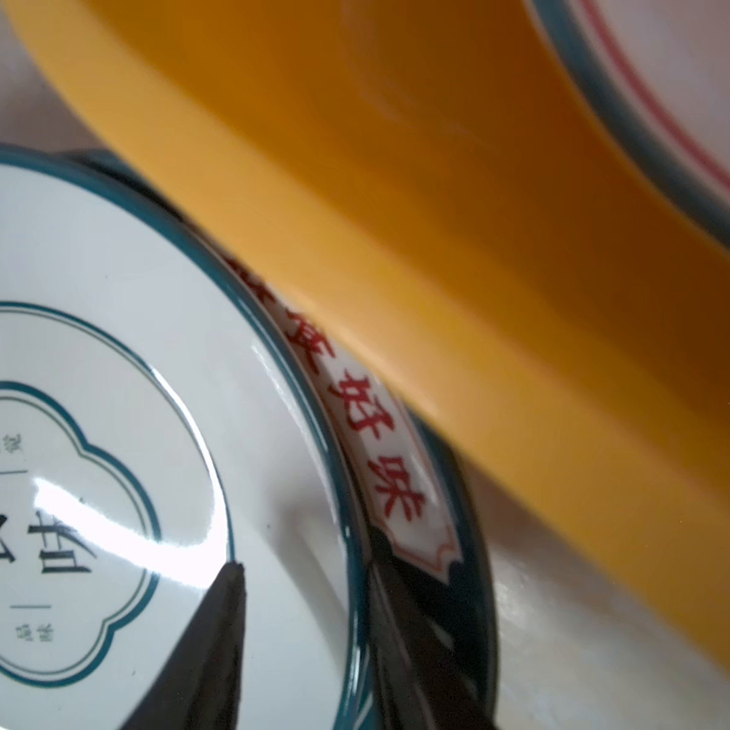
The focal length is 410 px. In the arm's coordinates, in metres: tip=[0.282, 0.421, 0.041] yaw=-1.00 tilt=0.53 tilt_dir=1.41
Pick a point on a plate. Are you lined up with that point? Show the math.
Plate: pixel (29, 399)
Spot straight below the gripper: (310, 564)
Offset right in the picture ≈ -0.082 m
Offset up in the picture ≈ 0.034 m
Picture right, in the arm's axes = (cos(yaw), sin(yaw)) = (cos(-1.00), sin(-1.00)) = (0.540, -0.841)
Picture up, in the arm's axes = (-sin(yaw), cos(yaw)) = (0.841, 0.540)
Move = offset right * picture right + offset up * picture up = -0.082 * (0.540, -0.841) + 0.034 * (0.841, 0.540) = (-0.016, 0.087) m
New position = tip + move = (0.282, 0.421) + (-0.016, 0.087) = (0.266, 0.508) m
Distance to move = sqrt((-0.016)^2 + 0.087^2) = 0.088 m
Lined up (within 0.02 m)? 0.088 >= 0.02, so no
